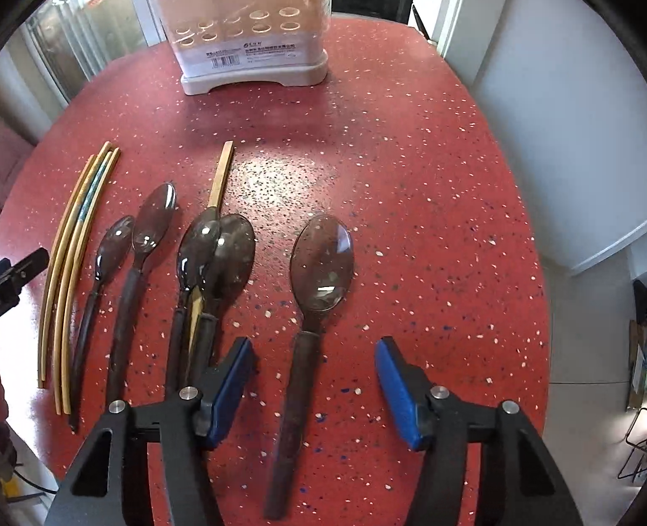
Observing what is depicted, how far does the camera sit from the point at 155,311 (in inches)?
4.93

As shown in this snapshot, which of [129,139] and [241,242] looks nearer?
[241,242]

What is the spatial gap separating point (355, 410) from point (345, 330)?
42 mm

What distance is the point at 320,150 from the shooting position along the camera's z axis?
17.2 centimetres

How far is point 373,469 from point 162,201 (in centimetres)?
19.7

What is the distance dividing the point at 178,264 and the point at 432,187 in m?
0.170

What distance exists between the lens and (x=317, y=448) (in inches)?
4.08

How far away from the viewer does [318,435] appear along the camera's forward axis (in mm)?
106

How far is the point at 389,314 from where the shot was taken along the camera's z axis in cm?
13.1

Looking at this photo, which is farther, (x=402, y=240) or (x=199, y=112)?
(x=199, y=112)

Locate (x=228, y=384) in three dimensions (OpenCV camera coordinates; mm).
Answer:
(-33, 42, 79)

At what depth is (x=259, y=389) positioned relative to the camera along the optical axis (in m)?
0.114

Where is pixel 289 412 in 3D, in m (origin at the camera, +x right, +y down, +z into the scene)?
(-0.016, 0.072, 0.110)

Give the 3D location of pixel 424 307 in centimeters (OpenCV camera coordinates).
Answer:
(5.5, 2.4, 13.3)

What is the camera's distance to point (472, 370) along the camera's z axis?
11.9 centimetres

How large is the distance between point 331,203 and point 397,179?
2.00 inches

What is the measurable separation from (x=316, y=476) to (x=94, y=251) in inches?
8.30

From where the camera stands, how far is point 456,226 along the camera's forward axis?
0.502 feet

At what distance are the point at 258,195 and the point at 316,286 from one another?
7.0cm

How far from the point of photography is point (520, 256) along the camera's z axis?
0.146m

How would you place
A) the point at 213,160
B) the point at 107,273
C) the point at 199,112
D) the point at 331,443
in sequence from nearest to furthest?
the point at 331,443
the point at 107,273
the point at 213,160
the point at 199,112

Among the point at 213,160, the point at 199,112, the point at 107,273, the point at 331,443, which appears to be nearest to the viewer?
the point at 331,443

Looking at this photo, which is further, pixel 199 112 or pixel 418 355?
pixel 199 112
